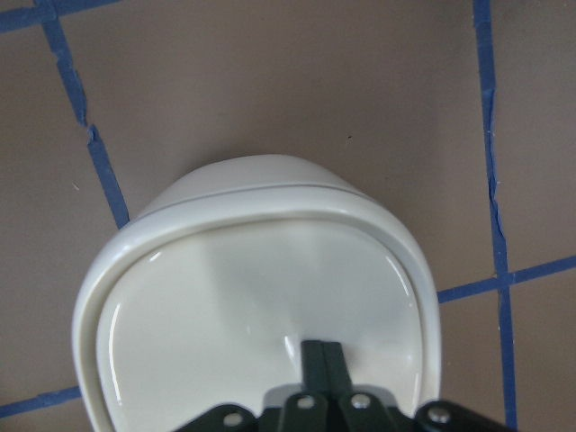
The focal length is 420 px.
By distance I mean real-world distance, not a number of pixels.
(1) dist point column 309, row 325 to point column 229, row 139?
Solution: about 14.3 cm
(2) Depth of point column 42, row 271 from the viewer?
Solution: about 26.7 cm
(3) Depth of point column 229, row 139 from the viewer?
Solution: about 25.5 cm
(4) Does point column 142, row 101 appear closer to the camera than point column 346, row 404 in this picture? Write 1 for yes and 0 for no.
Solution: 0
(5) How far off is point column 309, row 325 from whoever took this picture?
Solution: about 14.9 cm
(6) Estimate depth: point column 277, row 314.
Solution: about 14.7 cm
